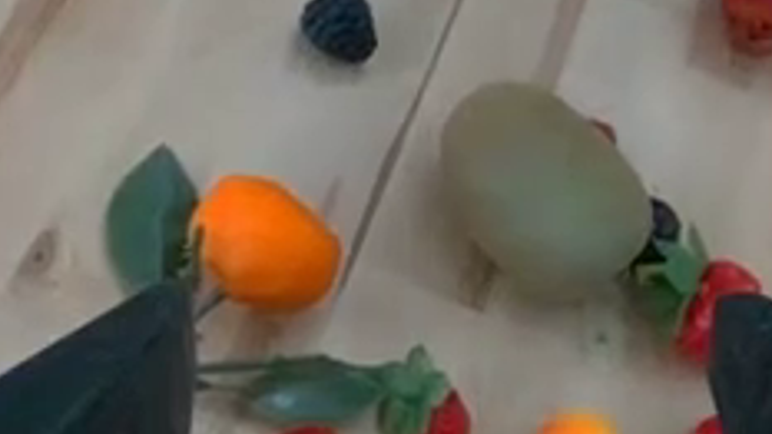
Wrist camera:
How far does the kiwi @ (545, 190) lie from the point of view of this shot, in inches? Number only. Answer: 12.5
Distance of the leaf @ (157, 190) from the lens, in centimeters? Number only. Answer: 32.2
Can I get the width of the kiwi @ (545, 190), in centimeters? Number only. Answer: 7.1
